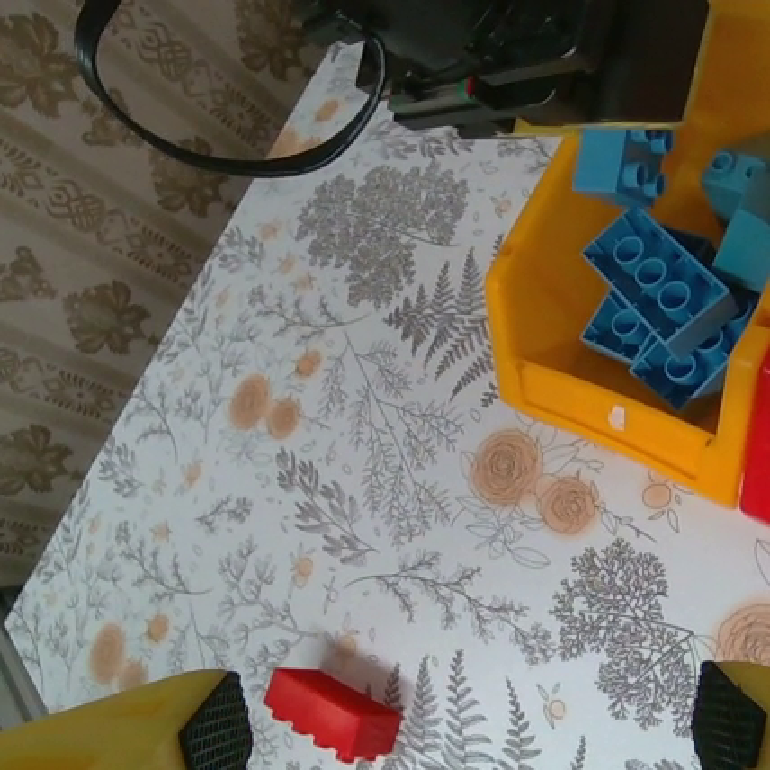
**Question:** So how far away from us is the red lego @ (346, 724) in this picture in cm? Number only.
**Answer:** 32.3

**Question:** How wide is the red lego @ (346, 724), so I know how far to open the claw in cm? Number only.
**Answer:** 3.0

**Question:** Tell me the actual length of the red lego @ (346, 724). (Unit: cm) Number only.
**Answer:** 6.9

